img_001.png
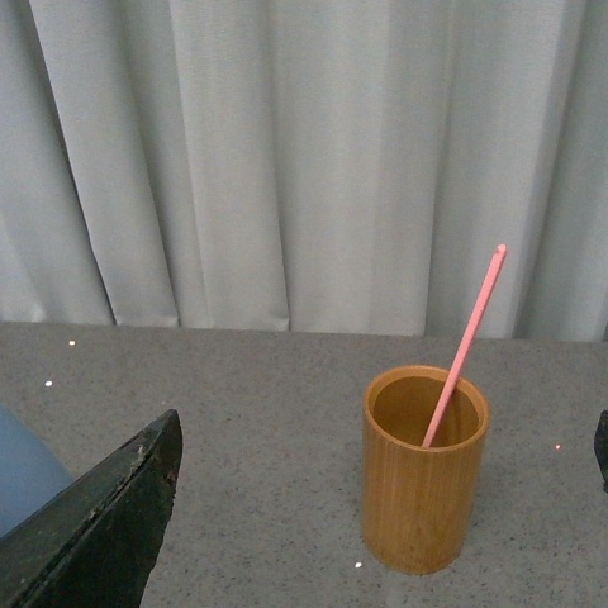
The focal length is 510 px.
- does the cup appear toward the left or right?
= right
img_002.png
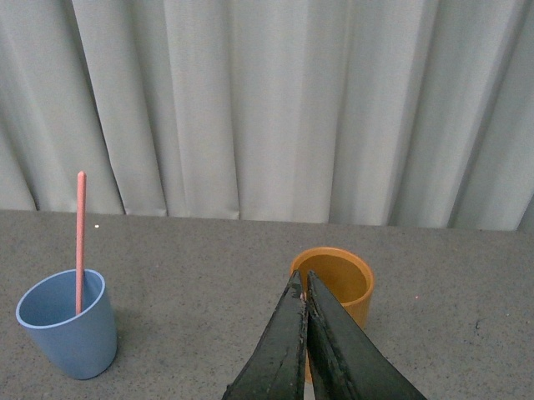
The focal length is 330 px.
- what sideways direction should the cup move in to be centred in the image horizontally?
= right
